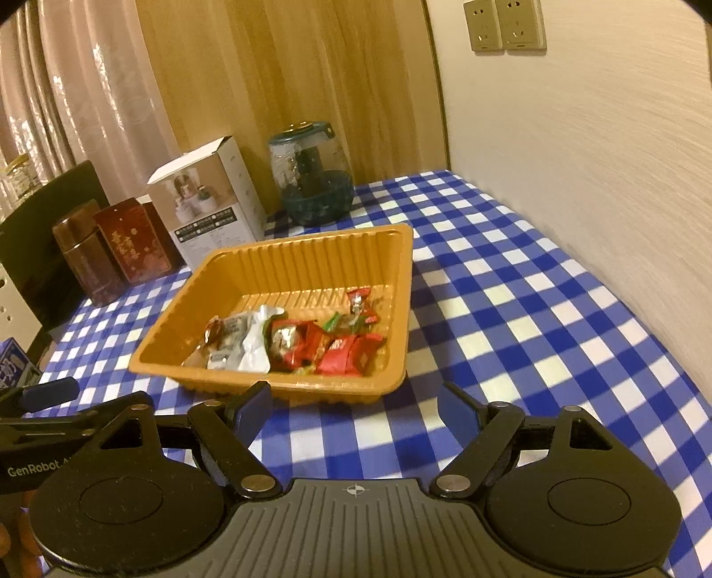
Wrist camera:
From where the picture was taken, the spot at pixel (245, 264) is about 421 millimetres away.
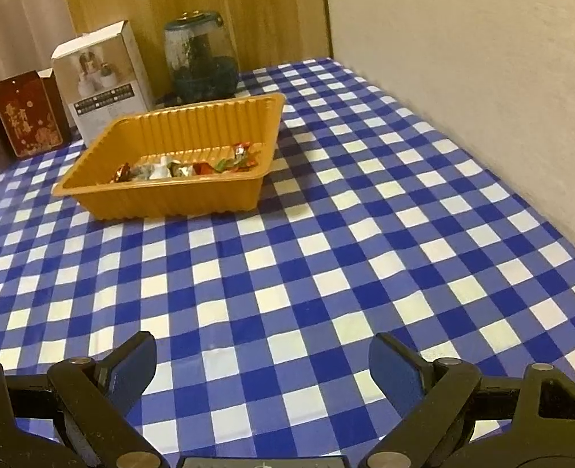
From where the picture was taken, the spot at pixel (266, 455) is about 268 millimetres away.
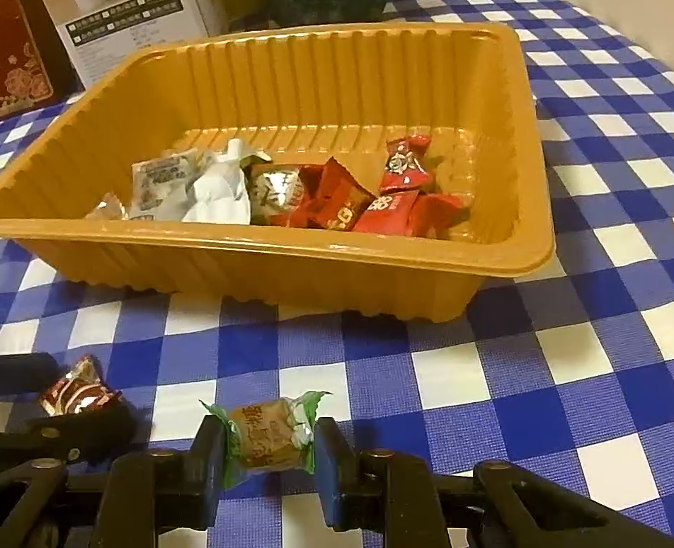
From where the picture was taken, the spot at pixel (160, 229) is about 193 millimetres away.
